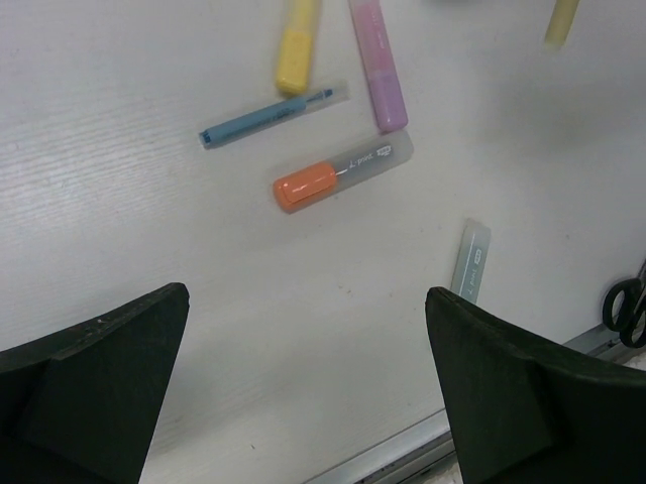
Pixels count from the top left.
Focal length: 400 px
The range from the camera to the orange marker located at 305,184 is 0.28 meters.
